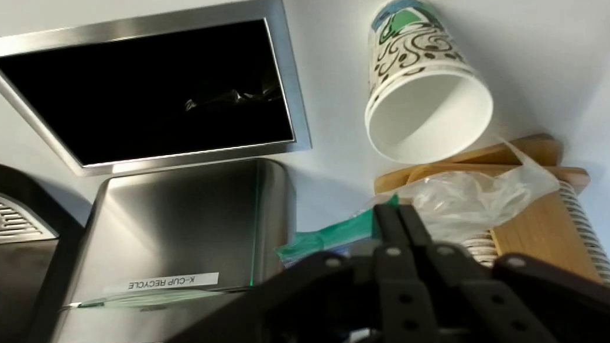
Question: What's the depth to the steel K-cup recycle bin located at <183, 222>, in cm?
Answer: 46.6

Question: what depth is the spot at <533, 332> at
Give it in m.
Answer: 0.084

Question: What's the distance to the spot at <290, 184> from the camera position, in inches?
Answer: 21.2

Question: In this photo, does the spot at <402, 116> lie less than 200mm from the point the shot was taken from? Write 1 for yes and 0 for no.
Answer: 0

